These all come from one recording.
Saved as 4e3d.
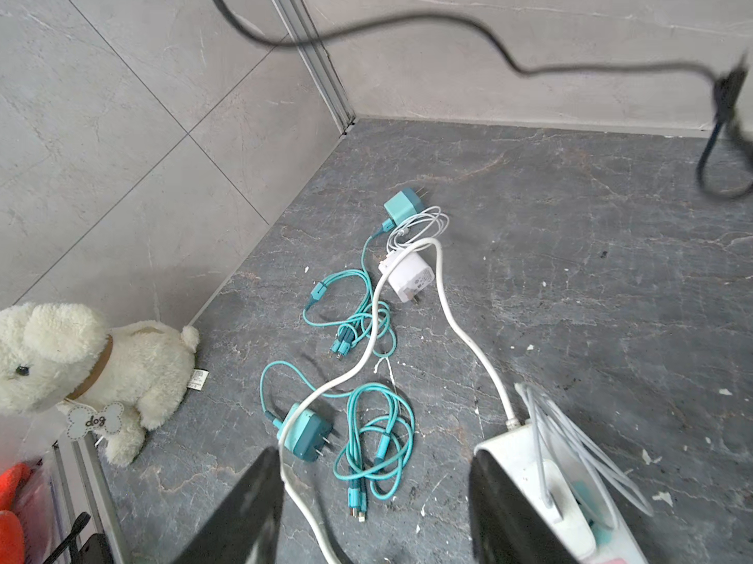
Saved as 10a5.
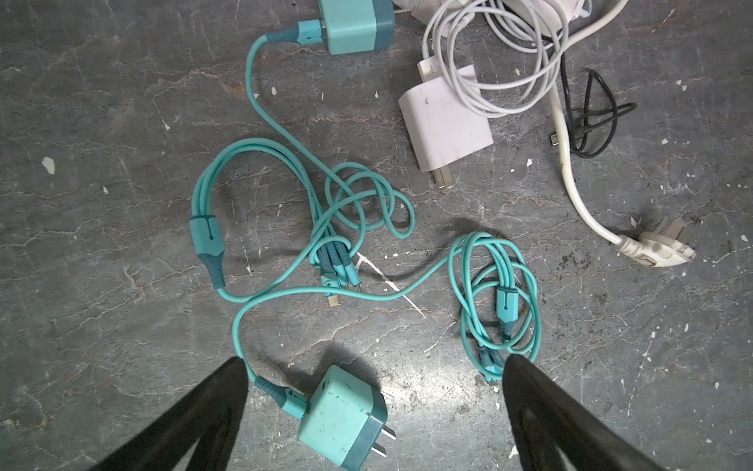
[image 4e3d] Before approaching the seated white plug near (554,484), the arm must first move 11.4 cm to the right and 13.5 cm down.
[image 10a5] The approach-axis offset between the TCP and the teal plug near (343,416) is 3.4 cm.
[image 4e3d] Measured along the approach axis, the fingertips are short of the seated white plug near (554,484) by 8.3 cm.
